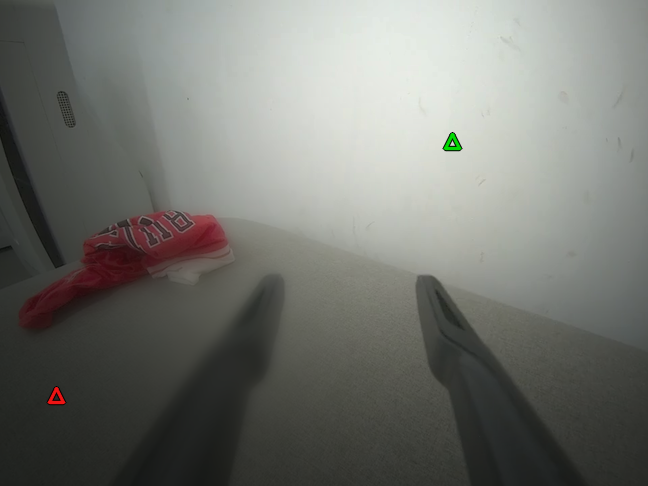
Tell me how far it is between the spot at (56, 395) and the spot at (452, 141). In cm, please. 57.3 centimetres
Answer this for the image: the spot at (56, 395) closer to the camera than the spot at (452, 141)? yes
